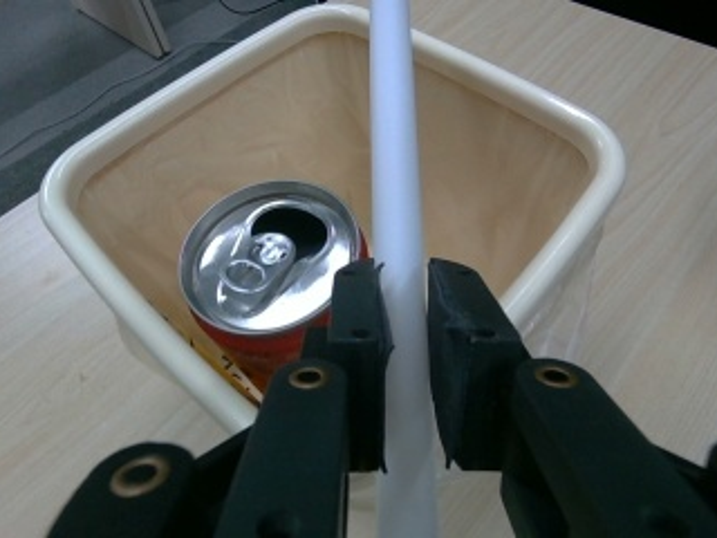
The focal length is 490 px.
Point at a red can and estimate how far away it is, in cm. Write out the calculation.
Pixel: (272, 240)
Opposite edges: (206, 330), (337, 199)
Size in pixels = √((337 - 206)² + (330 - 199)²) = 185 px
Actual size ≈ 5.5 cm
Distance = focal length · actual size / size in pixels = 490 · 5.5 / 185 = 14.6 cm
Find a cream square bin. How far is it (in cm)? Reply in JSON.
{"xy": [261, 119], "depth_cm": 22.8}
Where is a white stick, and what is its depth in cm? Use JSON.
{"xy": [406, 487], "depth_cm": 9.0}
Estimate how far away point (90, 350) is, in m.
0.300
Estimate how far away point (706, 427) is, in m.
0.251
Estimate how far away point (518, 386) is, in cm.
6.9
